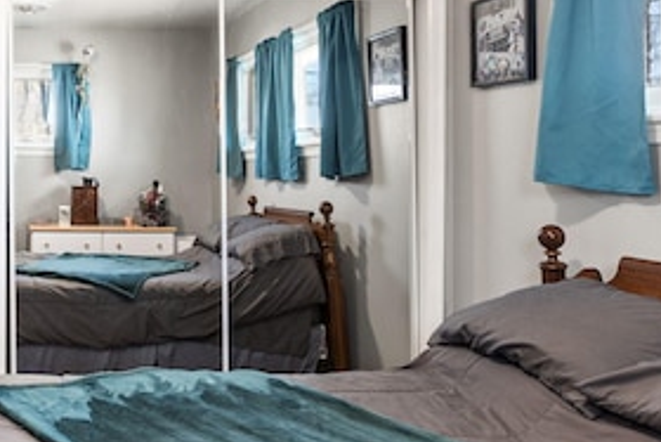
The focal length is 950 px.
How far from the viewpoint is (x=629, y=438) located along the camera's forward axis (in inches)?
83.2

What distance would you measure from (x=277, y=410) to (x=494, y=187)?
1.83m

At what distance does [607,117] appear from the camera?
9.90ft

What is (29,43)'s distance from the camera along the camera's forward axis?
3919mm

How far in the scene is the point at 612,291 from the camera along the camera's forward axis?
8.91 ft

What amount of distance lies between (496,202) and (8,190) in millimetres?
2007

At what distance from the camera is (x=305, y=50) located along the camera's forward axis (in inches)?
162

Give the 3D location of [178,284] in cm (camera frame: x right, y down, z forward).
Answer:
(-66, 27, 408)

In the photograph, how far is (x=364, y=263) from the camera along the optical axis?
4.18 metres

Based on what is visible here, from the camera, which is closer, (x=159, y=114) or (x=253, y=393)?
(x=253, y=393)

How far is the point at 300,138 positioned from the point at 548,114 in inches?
47.6

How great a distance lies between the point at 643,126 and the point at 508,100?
876 mm

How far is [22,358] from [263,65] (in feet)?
5.26

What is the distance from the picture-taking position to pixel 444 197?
13.6 feet

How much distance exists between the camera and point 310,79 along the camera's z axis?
412cm

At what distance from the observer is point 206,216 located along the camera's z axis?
162 inches

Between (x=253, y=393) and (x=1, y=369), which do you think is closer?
(x=253, y=393)

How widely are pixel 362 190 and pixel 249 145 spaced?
53 centimetres

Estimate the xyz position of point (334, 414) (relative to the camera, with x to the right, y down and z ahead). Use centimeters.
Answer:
(1, 45, 228)

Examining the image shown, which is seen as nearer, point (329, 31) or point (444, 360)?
point (444, 360)

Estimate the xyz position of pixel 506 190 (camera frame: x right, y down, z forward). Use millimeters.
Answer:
(678, -123, 3768)
